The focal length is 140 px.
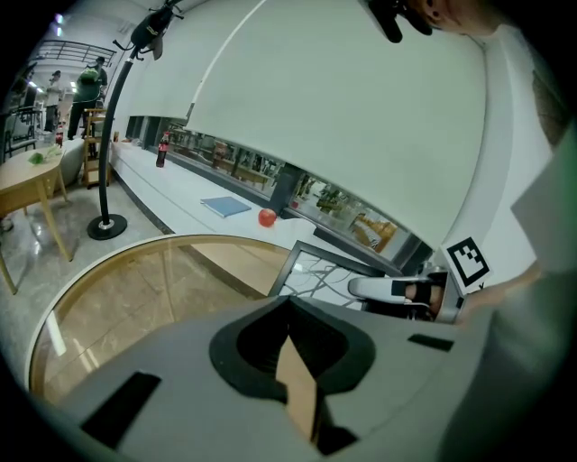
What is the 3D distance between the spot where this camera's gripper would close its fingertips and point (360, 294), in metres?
0.105

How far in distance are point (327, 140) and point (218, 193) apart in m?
0.628

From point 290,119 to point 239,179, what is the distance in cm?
53.7

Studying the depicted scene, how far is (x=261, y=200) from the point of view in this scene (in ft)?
2.605

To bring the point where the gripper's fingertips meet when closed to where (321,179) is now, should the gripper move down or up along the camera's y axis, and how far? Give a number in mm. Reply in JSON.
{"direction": "up", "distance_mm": 282}

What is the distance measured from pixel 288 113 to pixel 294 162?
0.815 ft

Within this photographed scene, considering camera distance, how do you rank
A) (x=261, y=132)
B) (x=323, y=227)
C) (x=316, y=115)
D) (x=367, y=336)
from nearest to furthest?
(x=367, y=336) → (x=316, y=115) → (x=261, y=132) → (x=323, y=227)

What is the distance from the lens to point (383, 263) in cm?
72.9

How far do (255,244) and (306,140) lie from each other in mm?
506

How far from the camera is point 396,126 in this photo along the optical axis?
421mm

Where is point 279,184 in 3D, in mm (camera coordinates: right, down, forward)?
(-50, -235, 682)

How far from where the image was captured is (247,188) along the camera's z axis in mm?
836

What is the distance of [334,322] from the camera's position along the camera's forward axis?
60 millimetres

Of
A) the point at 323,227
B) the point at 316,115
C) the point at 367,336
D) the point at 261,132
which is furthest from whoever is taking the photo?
the point at 323,227

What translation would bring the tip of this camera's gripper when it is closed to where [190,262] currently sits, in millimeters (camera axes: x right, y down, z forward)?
(-228, 19, 154)

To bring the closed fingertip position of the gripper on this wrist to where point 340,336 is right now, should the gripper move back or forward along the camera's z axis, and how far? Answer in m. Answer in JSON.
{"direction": "back", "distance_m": 0.058}

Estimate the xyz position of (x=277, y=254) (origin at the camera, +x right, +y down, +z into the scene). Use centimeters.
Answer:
(-3.2, 6.7, 37.5)

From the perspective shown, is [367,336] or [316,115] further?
[316,115]

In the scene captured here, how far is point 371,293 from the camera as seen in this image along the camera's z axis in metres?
0.147

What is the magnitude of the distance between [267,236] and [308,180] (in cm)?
47.3

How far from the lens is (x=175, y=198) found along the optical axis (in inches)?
22.77

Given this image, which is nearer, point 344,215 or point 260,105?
point 260,105

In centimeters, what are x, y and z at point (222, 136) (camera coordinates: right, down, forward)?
(-37.1, -52.2, 63.1)

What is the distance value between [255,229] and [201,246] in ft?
0.921

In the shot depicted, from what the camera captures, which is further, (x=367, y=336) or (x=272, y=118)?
(x=272, y=118)

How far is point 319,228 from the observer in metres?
0.761

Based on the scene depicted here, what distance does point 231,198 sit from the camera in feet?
2.318
